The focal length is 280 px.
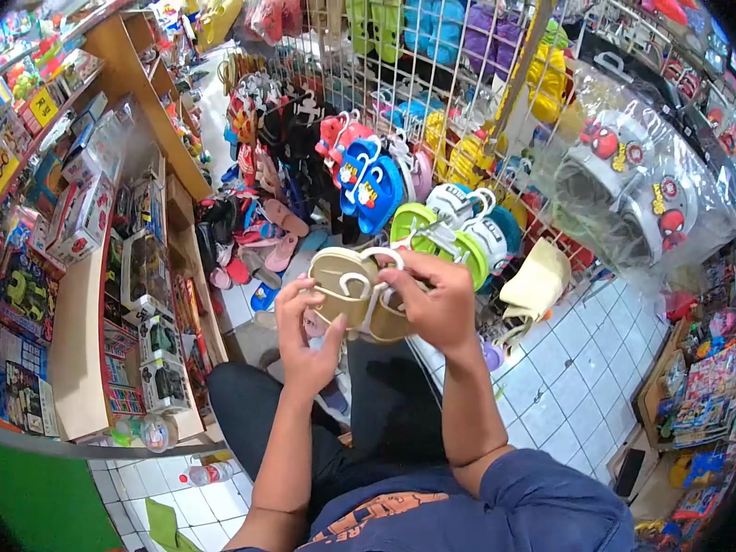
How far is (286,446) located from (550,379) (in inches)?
46.85

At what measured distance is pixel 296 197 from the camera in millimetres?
1110

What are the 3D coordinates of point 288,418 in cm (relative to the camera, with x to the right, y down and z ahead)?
(-10.6, 19.4, 33.6)

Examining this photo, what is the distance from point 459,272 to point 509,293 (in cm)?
21.5

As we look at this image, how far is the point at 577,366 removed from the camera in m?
1.04

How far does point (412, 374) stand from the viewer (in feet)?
1.77

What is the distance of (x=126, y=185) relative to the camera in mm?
760

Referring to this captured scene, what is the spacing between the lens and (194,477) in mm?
707

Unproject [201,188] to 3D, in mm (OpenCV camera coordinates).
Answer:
(-943, -497, 1351)

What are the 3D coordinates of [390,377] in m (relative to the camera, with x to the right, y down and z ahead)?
(0.046, 0.205, 0.546)

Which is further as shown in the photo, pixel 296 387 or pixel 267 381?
pixel 267 381

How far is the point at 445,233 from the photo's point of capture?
44.5 cm

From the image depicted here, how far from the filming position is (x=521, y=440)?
0.93 metres

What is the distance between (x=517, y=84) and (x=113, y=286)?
3.423 feet

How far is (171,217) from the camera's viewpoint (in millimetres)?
1171

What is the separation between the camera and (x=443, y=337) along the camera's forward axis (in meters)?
0.27

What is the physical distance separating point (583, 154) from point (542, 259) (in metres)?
0.24

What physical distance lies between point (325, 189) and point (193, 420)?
0.95 m

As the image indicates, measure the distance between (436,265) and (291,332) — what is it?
18.5cm

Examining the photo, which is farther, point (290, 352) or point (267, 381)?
point (267, 381)
